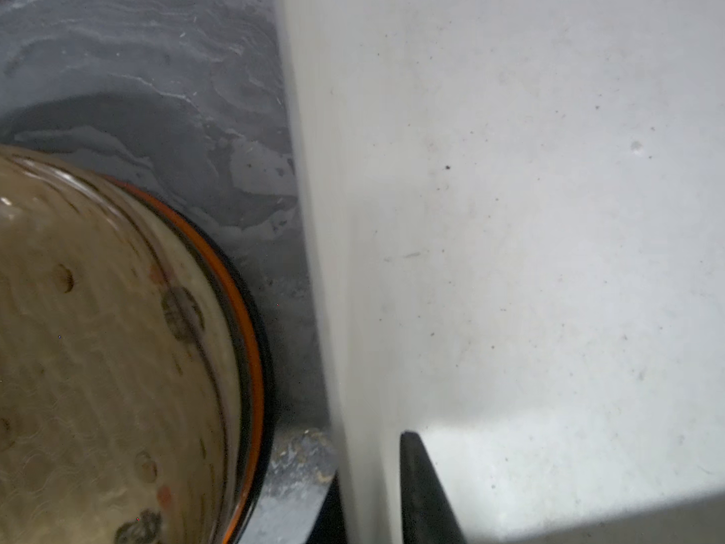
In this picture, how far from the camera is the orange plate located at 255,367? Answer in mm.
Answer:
Approximately 112 millimetres.
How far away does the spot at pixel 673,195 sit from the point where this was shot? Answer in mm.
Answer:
Estimated at 120 millimetres.
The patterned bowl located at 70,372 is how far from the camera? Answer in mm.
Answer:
Roughly 117 millimetres from the viewpoint.
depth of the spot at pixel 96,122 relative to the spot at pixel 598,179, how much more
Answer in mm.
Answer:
The spot at pixel 96,122 is farther by 23 millimetres.
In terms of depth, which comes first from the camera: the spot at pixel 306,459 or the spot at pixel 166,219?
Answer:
The nearer one is the spot at pixel 166,219.
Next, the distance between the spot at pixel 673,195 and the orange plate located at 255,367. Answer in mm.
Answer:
I get 164 millimetres.
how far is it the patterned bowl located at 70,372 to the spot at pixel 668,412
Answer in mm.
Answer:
About 206 millimetres.
